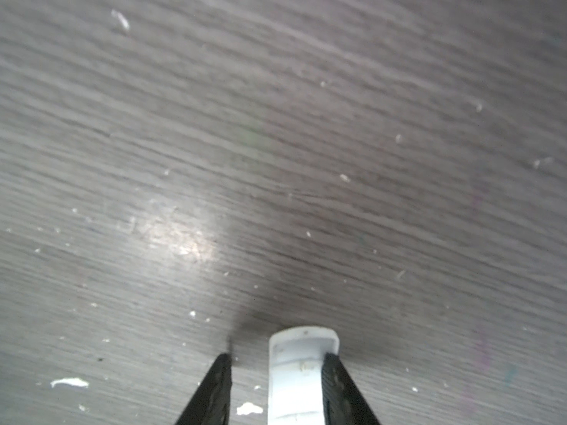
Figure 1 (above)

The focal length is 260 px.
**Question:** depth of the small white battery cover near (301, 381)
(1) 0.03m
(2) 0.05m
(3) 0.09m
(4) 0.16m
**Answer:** 3

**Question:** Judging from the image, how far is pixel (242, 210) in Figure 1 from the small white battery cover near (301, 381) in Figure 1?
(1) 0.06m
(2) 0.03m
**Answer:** 1

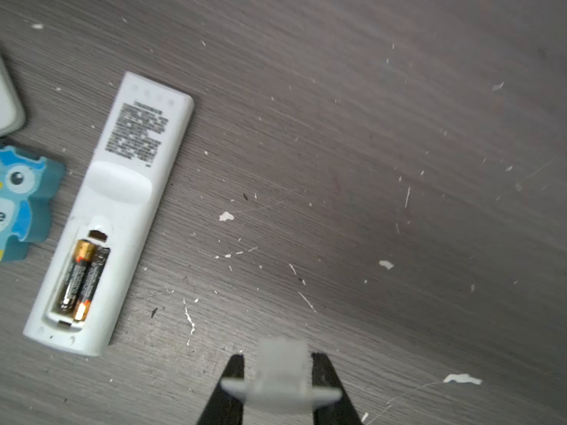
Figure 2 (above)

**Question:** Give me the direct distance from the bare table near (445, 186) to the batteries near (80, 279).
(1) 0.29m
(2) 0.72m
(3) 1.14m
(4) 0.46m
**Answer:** 1

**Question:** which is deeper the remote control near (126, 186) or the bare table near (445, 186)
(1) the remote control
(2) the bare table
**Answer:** 2

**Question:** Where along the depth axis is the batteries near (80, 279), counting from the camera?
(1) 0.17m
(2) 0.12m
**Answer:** 1

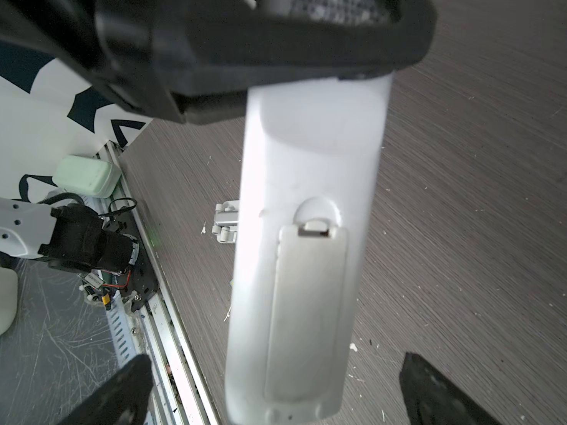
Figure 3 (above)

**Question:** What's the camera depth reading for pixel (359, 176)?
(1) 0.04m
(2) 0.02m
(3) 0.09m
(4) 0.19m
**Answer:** 3

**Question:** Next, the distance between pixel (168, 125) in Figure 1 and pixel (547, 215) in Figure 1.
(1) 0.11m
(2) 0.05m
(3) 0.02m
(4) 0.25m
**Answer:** 1

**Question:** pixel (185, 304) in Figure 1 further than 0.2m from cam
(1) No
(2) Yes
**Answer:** 1

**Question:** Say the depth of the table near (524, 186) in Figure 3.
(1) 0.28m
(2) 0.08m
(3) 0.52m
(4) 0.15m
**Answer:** 1

